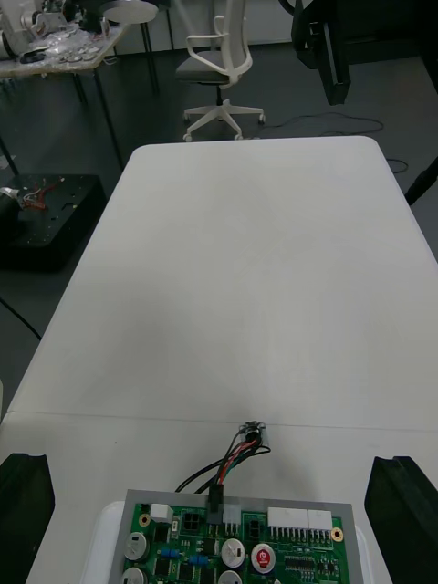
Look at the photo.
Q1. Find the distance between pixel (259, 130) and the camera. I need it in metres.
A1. 2.850 metres.

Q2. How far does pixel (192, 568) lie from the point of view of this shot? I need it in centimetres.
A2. 27.2 centimetres.

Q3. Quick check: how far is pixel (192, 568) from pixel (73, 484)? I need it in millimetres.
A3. 251 millimetres.

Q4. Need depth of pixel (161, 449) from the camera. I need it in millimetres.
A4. 481 millimetres.

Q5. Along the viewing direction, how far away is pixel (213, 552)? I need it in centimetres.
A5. 27.5 centimetres.

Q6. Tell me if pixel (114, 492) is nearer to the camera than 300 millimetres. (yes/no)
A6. No.

